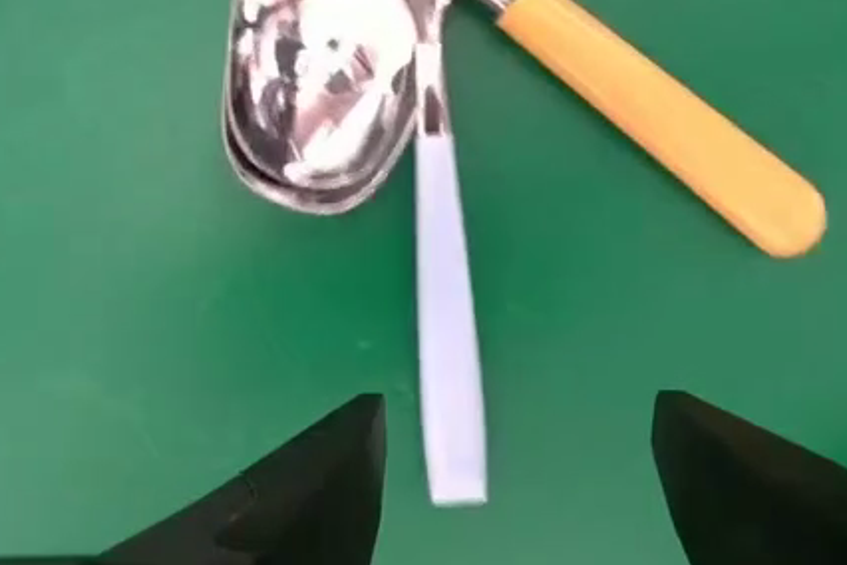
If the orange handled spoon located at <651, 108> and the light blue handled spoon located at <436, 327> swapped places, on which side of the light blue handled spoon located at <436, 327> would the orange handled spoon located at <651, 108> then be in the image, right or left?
Left

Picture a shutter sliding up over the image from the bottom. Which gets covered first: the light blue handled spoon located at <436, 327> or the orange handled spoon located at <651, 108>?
The light blue handled spoon

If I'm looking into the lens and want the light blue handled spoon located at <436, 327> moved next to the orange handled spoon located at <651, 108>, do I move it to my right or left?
Left

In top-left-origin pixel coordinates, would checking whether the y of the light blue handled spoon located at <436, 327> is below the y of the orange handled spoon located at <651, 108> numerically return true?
No

